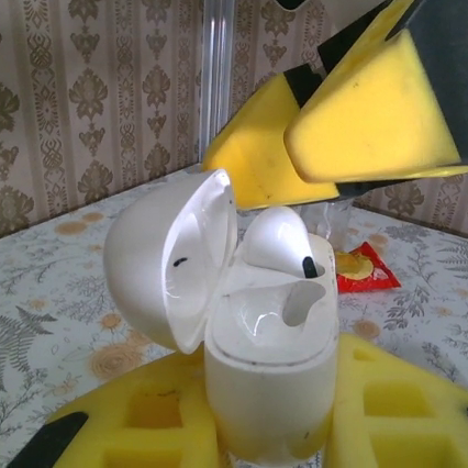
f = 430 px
To grasp the earbud, the gripper must open about 1.3 centimeters.
Measured from the camera, the earbud is 8.1 centimeters away.
The depth of the charging case is 6.6 centimeters.
